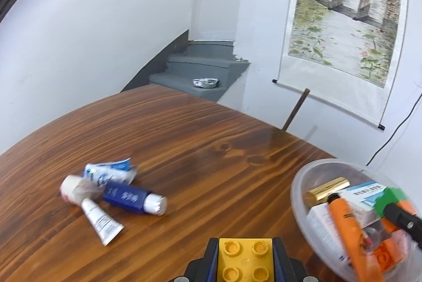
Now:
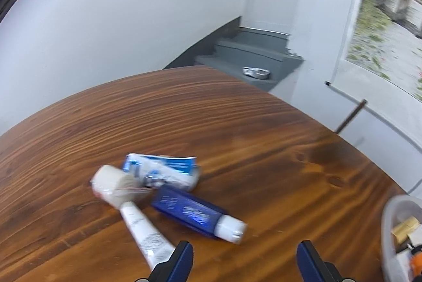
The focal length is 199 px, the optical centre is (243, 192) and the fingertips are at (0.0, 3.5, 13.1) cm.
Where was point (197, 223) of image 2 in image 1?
[131, 203]
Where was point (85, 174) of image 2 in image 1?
[56, 188]
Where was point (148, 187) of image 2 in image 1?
[101, 187]
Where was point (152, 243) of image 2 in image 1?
[102, 222]
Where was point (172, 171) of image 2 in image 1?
[115, 172]
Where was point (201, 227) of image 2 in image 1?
[134, 206]
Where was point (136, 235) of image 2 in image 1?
[91, 219]
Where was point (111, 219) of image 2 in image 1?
[76, 214]
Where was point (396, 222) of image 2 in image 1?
[314, 182]
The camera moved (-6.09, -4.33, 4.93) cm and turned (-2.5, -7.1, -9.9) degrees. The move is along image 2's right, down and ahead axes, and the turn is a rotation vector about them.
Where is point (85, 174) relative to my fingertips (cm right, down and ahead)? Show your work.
Match in image 1: (56, 188)
Lens distortion: too large to triangulate
Depth ≈ 20.4 cm
Right of the camera ≈ -21.3 cm
Down from the camera ≈ -2.5 cm
Offset = (right, down, depth) - fingertips = (-21.3, -2.5, 20.4) - (0.0, 3.5, 13.1) = (-21.3, -6.0, 7.3) cm
Between the fingers? no
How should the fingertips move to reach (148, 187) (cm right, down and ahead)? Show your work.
Match in image 1: (101, 187)
Lens distortion: too large to triangulate
Depth ≈ 19.8 cm
Right of the camera ≈ -10.3 cm
Down from the camera ≈ -0.6 cm
Offset = (right, down, depth) - fingertips = (-10.3, -0.6, 19.8) - (0.0, 3.5, 13.1) = (-10.3, -4.1, 6.7) cm
Between the fingers? no
